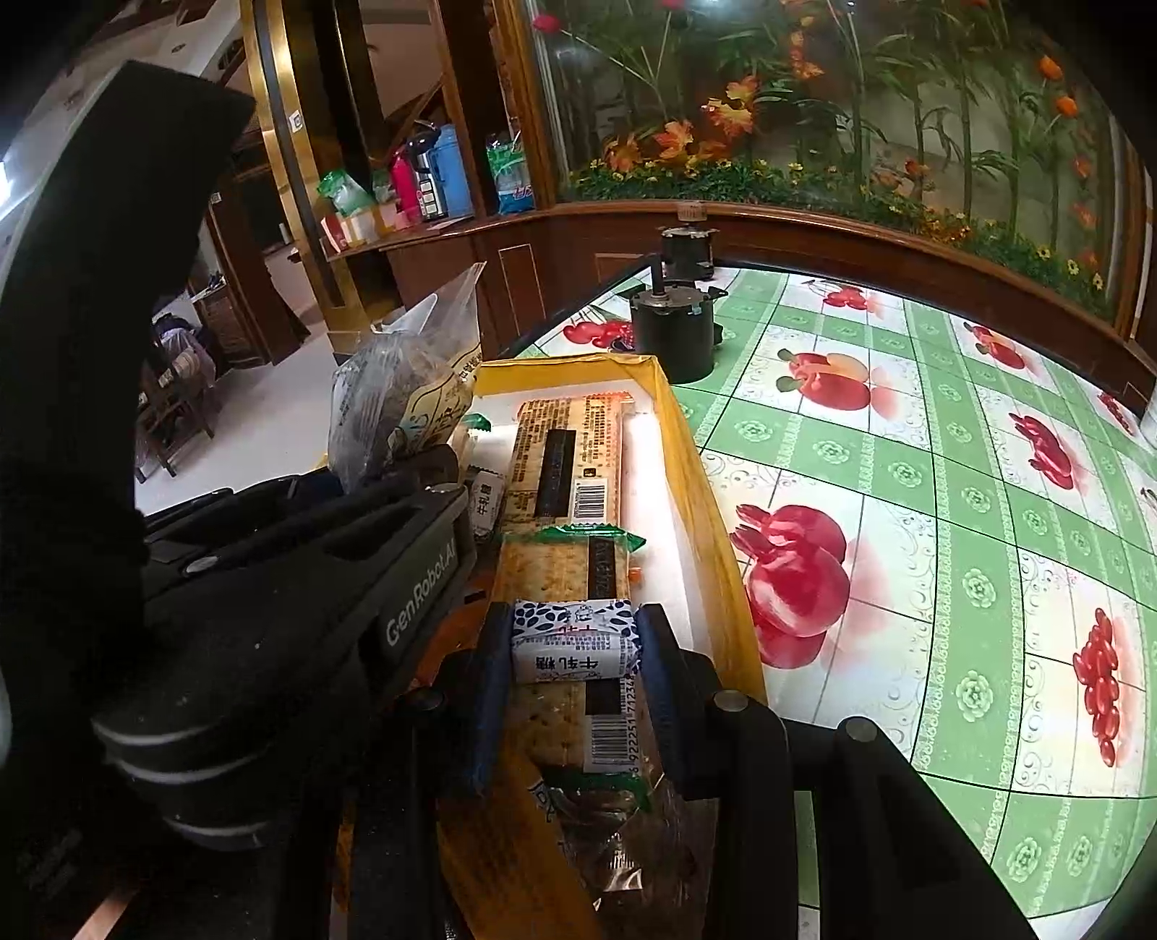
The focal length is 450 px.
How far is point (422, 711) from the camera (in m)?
0.074
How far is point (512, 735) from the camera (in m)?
0.101
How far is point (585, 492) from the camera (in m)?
0.199
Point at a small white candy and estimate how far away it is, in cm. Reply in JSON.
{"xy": [572, 644], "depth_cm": 11.2}
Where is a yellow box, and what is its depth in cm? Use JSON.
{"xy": [713, 507], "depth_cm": 15.4}
